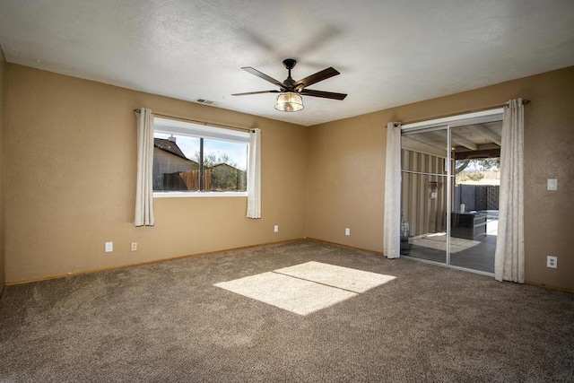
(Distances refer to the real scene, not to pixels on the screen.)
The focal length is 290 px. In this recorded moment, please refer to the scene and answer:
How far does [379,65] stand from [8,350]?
13.3 feet

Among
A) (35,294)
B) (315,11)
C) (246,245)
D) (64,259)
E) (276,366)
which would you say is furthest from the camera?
(246,245)

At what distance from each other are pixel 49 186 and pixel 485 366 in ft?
15.1

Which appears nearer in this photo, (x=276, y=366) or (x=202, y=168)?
(x=276, y=366)

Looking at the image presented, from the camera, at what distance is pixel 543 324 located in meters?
2.42

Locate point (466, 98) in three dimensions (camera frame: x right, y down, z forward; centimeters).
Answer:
(249, -129, 397)

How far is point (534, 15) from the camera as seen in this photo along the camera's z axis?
2223 millimetres

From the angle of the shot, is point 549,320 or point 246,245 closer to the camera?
point 549,320

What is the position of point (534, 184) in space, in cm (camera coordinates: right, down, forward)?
(295, -9, 342)

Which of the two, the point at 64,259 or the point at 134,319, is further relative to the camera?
the point at 64,259

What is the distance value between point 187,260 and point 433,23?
13.6ft

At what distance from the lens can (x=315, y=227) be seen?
6.10 metres

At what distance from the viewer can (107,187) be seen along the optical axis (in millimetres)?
3863

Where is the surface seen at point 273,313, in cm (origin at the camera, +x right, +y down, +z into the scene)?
(-13, 110, 259)

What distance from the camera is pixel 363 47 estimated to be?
2785 mm

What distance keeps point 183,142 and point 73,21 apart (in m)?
2.30

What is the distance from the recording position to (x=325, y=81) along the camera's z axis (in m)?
3.64

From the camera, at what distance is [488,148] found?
3955 mm

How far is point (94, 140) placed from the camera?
12.3 ft

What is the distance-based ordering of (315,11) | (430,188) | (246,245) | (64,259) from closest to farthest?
(315,11)
(64,259)
(430,188)
(246,245)

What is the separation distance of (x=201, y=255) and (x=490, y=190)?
4374 millimetres

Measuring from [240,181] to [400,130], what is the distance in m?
2.89

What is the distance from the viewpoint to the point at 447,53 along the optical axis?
113 inches
